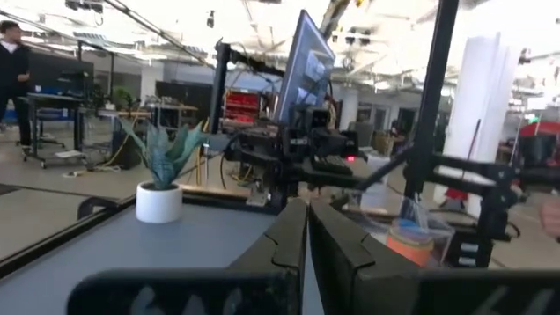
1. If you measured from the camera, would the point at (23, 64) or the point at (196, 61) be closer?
The point at (23, 64).
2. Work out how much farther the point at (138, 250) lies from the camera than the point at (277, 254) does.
44 cm.
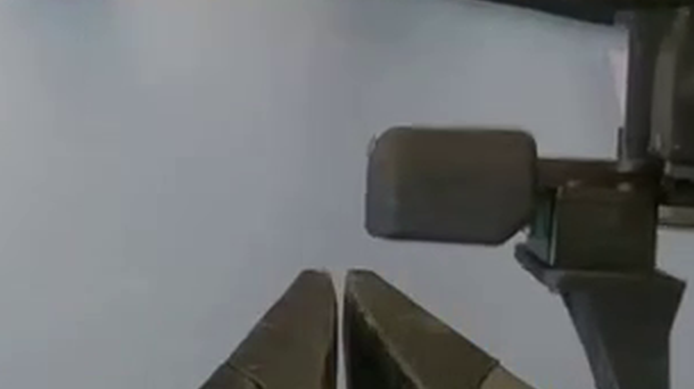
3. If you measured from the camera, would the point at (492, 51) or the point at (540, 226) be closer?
The point at (540, 226).
